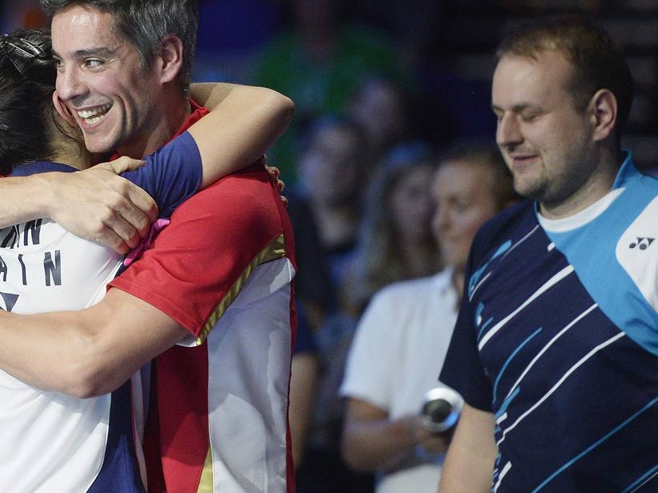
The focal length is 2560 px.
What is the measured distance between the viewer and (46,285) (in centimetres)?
458

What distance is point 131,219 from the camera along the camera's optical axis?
4.49 m

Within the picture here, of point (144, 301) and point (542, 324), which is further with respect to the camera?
point (542, 324)

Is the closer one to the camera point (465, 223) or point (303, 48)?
point (465, 223)

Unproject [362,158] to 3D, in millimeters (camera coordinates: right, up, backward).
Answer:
(171, 445, -12905)

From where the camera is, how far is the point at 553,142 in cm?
538

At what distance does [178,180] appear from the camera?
4.69 metres

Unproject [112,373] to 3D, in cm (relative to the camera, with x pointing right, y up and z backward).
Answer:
(-37, -22, -433)

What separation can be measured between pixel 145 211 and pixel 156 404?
409 mm

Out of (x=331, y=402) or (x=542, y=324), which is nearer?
(x=542, y=324)

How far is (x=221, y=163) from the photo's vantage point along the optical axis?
15.6 feet

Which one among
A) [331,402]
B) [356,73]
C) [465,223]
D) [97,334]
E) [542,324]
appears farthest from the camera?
[356,73]

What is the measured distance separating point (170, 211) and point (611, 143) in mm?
1163

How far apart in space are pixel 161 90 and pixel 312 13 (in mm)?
10202

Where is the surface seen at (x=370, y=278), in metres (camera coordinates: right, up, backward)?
(0.18, -0.14, -11.06)

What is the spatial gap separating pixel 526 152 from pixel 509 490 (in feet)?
2.37

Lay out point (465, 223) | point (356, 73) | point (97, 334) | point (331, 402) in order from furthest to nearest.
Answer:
point (356, 73), point (331, 402), point (465, 223), point (97, 334)

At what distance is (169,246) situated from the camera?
4561 millimetres

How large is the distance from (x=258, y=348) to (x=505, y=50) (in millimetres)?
1117

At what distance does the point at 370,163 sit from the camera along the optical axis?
1312 centimetres

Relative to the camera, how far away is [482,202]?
807 centimetres

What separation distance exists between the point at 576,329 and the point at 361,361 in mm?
2912

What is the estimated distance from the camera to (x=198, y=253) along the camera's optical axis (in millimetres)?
4545
